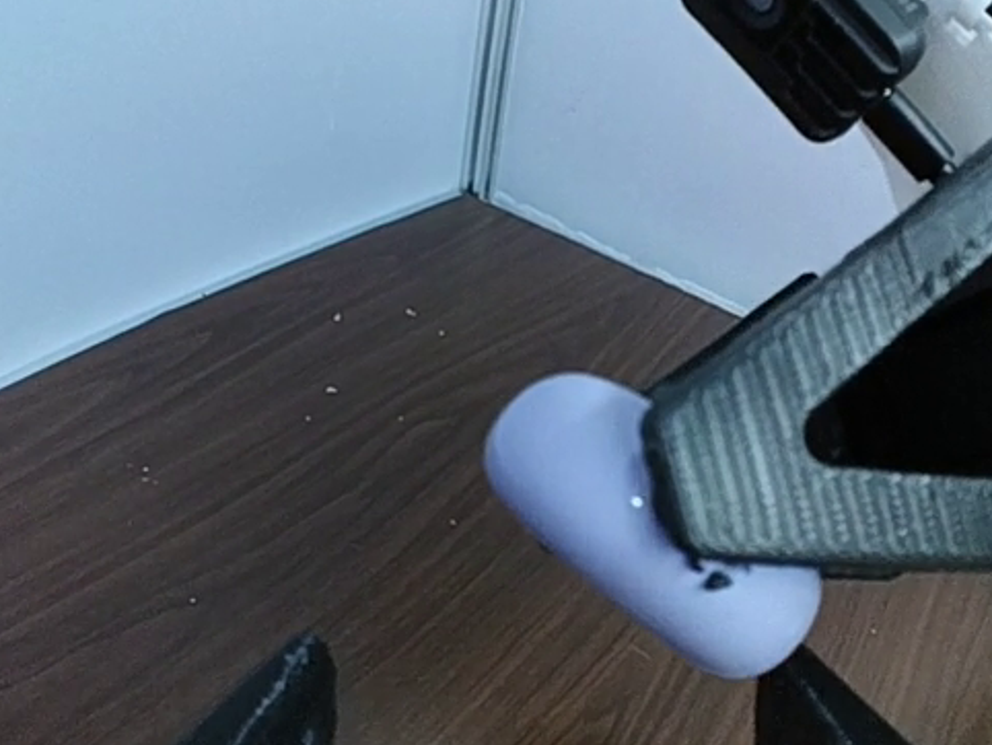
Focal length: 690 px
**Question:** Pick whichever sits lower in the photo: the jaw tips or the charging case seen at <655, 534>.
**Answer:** the jaw tips

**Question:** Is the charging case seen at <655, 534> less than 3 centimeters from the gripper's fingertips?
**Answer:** no

